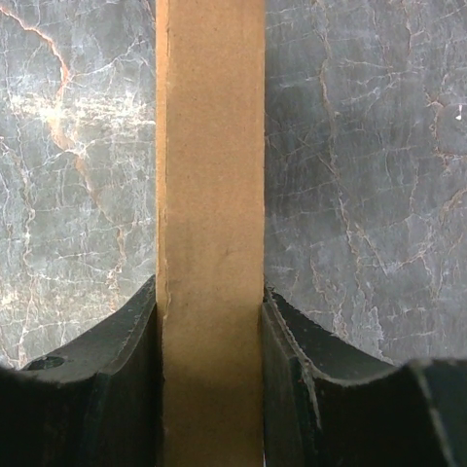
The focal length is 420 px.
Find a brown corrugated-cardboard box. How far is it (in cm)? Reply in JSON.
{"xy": [208, 31], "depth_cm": 10.7}
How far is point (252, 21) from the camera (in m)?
0.11
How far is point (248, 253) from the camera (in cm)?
11.2
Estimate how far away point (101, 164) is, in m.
0.25
